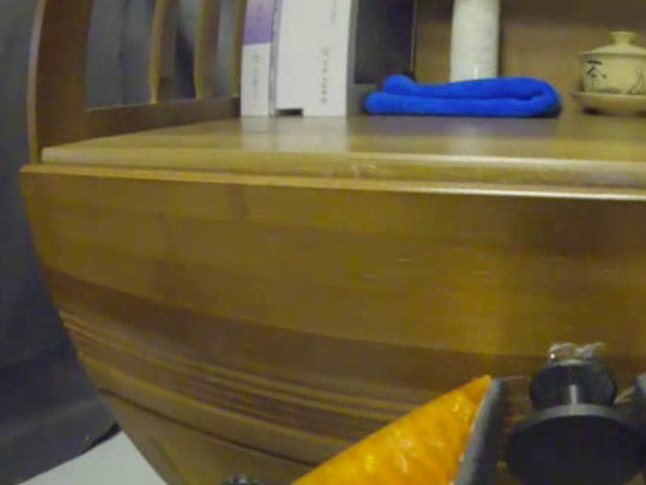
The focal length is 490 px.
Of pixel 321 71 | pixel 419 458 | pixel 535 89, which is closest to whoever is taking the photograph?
pixel 419 458

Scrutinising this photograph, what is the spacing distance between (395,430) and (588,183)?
0.09 meters

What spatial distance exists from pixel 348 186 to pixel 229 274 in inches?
2.47

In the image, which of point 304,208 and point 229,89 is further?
point 229,89

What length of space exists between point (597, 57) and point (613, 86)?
3.2cm

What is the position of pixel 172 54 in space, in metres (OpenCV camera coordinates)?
(-0.123, -0.137, 0.311)

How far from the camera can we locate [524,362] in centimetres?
13.7

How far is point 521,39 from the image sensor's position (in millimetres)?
403

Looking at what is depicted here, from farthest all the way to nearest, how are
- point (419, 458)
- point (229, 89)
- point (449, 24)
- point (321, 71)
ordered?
point (449, 24) → point (229, 89) → point (321, 71) → point (419, 458)

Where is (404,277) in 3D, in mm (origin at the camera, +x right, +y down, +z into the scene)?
(24, 12, 144)

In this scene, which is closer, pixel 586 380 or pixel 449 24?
pixel 586 380

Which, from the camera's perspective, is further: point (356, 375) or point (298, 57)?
point (298, 57)

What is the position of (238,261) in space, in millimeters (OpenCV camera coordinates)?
(-31, 8, 170)

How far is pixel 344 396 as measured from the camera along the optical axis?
0.17 m

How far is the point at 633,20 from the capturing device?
344 millimetres

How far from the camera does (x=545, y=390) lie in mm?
120

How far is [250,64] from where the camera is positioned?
14.62 inches

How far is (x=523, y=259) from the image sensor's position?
126 millimetres

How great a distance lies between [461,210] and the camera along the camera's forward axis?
129 millimetres

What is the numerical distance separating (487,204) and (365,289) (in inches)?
1.97

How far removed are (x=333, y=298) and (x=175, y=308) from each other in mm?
81

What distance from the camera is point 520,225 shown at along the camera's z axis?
4.84 inches

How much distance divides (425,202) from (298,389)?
100 millimetres
